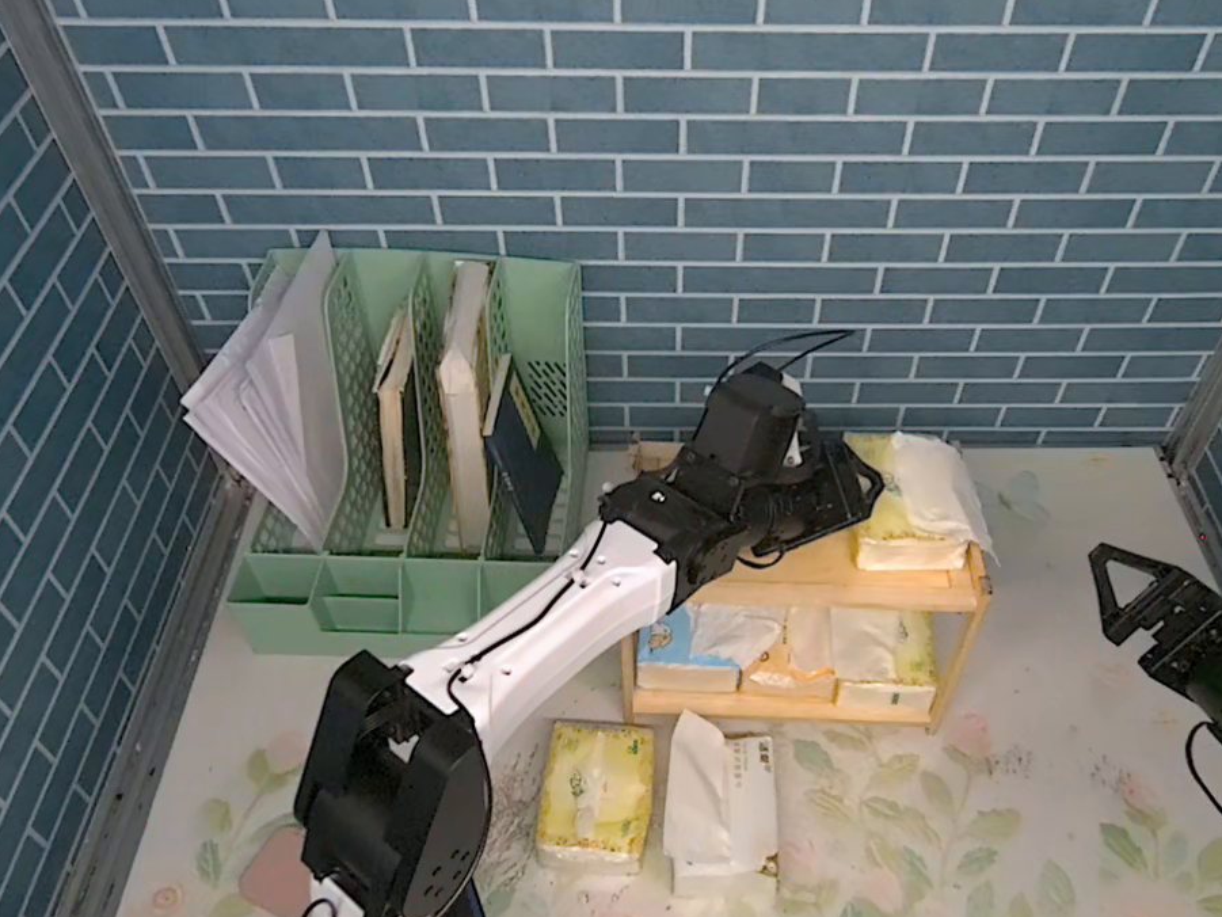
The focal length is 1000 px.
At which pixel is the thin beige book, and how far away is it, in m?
(395, 371), 1.013 m
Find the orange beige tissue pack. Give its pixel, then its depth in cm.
(776, 670), 96.0 cm
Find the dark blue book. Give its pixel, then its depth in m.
(520, 445), 1.107 m
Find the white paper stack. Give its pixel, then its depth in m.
(271, 414), 0.929 m
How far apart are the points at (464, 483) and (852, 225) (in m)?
0.483
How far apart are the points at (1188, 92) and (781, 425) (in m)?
0.583
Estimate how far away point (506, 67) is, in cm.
90.6
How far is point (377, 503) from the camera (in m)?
1.140
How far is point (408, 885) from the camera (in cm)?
51.7
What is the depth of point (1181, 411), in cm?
124.6
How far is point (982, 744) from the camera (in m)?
0.988
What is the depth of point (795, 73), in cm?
91.2
